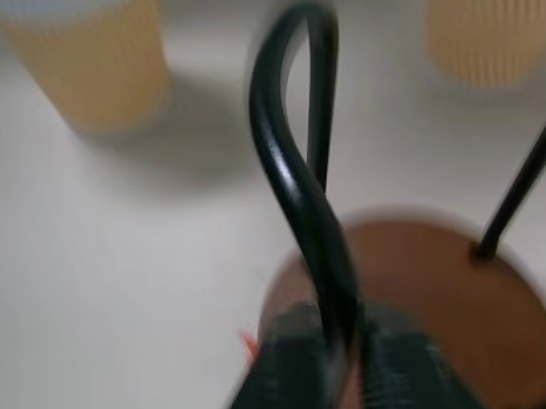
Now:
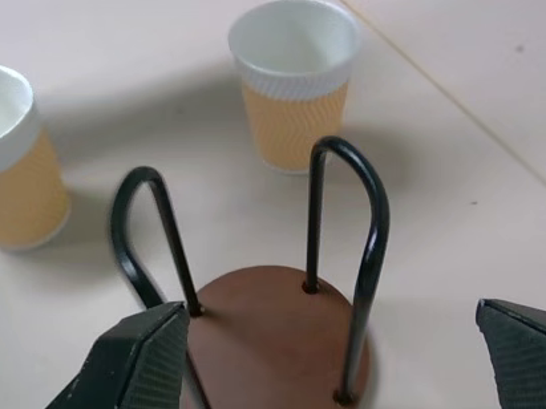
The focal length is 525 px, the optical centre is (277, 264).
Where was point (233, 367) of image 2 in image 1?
hidden
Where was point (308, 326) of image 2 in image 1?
[476, 309]
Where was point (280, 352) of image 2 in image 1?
hidden
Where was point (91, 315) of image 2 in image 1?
[176, 238]
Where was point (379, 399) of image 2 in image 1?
out of view
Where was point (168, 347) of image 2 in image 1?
on the gripper
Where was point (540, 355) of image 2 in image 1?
on the gripper
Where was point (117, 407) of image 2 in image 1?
on the gripper
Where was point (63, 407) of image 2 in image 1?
on the gripper
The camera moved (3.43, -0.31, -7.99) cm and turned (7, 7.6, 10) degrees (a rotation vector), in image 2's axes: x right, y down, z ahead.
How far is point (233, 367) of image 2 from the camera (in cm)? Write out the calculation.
Match in image 1: hidden, so can't triangulate
Depth ≈ 26.3 cm
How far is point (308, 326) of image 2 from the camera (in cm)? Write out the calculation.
Match in image 1: (476, 309)
Lens distortion: small
Without the rotation = (476, 309) rotated by (-7, -7.6, -10) degrees = (412, 343)
Disparity in x = 412 - 308 = 104 px
Pixels from centre = 412 - 277 = 135 px
Depth = (focal length × move right - pixels from centre × move ahead) / disparity = (525 × 3.43 - 135 × (-7.99)) / 104 = (1800.75 - (-1078.65)) / 104 = 2879.4 / 104 = 27.7 cm
